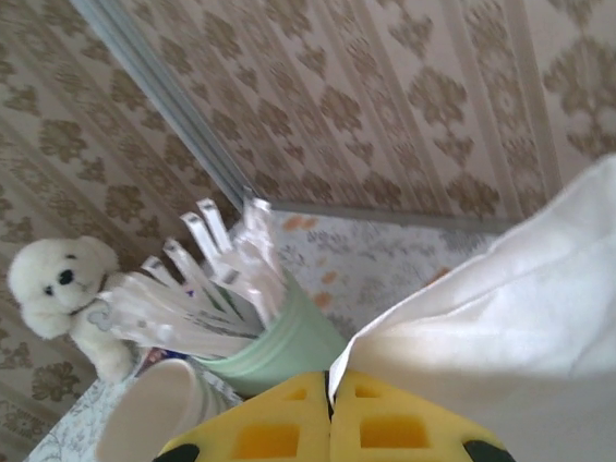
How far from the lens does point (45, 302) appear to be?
586 millimetres

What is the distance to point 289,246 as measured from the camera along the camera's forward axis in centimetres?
67.3

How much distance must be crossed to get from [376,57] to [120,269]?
1.853 feet

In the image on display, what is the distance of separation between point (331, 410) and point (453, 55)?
393 millimetres

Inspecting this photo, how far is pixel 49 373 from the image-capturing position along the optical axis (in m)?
0.70

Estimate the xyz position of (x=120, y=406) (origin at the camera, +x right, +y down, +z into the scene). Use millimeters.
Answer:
(-149, 140, 342)

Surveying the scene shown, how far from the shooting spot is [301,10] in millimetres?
460

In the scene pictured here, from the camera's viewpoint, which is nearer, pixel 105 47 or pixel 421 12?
pixel 421 12

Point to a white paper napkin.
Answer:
(518,330)

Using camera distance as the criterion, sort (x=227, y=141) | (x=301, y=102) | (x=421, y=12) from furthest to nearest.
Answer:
(x=227, y=141) → (x=301, y=102) → (x=421, y=12)

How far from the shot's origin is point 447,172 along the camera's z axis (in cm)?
50.7

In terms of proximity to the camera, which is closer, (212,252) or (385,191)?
(212,252)

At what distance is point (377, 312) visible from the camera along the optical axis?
48.4 centimetres

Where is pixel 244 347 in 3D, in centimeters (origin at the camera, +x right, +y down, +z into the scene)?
(-4.7, 8.7, 31.9)

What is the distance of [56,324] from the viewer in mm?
603

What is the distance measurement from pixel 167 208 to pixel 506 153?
59.4cm

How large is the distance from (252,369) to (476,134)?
12.71 inches

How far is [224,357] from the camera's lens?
12.67 inches
